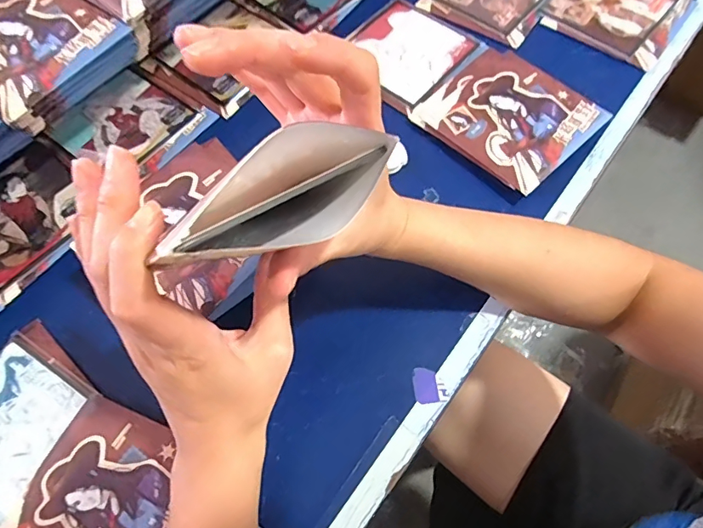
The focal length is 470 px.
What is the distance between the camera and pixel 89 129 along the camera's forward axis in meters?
0.464

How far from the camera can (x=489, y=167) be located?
397 mm

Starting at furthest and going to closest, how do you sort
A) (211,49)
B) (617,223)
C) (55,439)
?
(617,223), (55,439), (211,49)

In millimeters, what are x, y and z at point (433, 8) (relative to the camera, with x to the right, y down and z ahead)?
(89, -265, 508)

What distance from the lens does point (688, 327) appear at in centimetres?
28.4

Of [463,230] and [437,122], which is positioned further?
[437,122]

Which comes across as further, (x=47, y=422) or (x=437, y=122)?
(x=437, y=122)

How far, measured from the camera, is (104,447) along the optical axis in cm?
31.9

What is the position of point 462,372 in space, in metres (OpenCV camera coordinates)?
(0.082, 0.080, 0.333)

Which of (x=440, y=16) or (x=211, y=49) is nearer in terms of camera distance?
(x=211, y=49)

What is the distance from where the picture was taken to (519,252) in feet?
0.996

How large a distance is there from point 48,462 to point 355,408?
0.203 meters

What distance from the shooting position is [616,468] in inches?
16.19

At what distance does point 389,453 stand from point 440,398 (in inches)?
2.04

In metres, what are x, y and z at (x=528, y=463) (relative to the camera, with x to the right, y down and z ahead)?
(0.170, 0.192, 0.426)

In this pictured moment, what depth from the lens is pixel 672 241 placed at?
122.4 cm

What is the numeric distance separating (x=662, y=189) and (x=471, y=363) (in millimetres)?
1221

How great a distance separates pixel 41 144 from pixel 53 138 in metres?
0.013

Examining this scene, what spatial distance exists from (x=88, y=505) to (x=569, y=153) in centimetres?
43.4

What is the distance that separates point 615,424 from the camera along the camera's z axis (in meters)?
0.456

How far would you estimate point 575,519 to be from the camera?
39.1 cm

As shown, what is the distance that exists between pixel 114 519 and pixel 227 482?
0.349 feet

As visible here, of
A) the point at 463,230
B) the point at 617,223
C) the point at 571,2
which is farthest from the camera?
the point at 617,223
